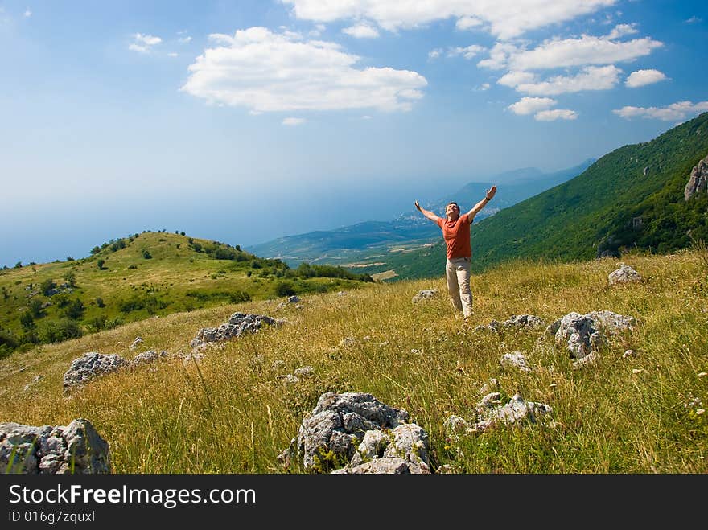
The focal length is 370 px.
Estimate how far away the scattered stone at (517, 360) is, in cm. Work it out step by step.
Edge pixels: (500, 361), (530, 368)
True span ≈ 41.4 cm
Span in the image = √((530 - 500)² + (368 - 361)²) = 31 px
Depth = focal length × true span / span in the image = 370 × 41.4 / 31 = 494.1 cm
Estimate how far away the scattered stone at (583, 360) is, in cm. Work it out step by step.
Edge pixels: (574, 367), (598, 354)
True span ≈ 33.9 cm
Span in the image = √((598 - 574)² + (367 - 354)²) = 27 px
Depth = focal length × true span / span in the image = 370 × 33.9 / 27 = 464.6 cm
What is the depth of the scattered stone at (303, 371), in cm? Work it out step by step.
Edge pixels: (293, 373), (314, 369)
True span ≈ 32.1 cm
Span in the image = √((314 - 293)² + (373 - 369)²) = 21 px
Depth = focal length × true span / span in the image = 370 × 32.1 / 21 = 565.6 cm
